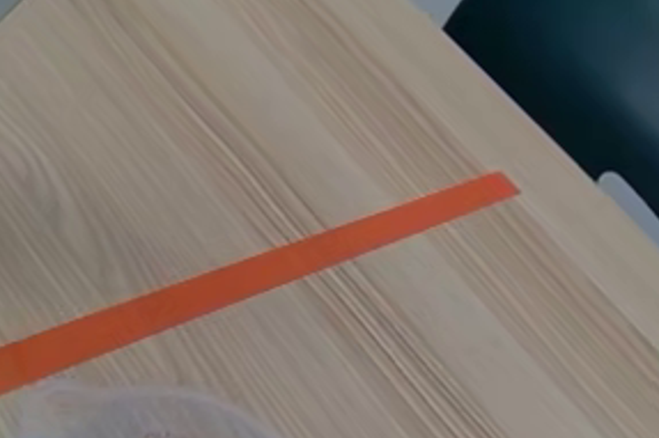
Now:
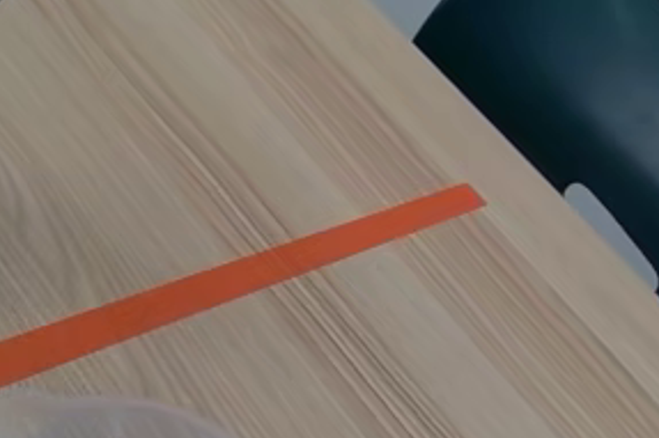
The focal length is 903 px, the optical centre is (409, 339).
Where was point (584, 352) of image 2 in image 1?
[622, 341]
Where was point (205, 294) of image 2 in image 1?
[239, 285]
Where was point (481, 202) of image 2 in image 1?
[514, 191]
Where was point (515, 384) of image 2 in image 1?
[552, 374]
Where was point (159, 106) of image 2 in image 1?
[190, 97]
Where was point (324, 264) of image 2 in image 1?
[358, 255]
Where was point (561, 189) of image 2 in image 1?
[595, 176]
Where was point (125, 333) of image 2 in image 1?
[159, 325]
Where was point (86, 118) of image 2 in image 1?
[117, 109]
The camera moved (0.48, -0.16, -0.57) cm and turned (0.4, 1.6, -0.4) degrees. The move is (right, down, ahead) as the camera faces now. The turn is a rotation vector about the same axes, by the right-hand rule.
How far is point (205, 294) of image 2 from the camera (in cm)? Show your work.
Match in image 1: (239, 285)
Lens distortion: small
With the camera's turn undone = (239, 285) rotated by (-0.4, -1.6, 0.4) degrees = (213, 290)
Shift in x = 213 - 205 = 8 px, too small to triangulate
Depth ≈ 41.4 cm
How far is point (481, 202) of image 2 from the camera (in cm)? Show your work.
Match in image 1: (514, 191)
Lens distortion: small
With the camera's turn undone = (514, 191) rotated by (-0.4, -1.6, 0.4) degrees = (489, 199)
Shift in x = 489 - 481 = 8 px, too small to triangulate
Depth ≈ 53.9 cm
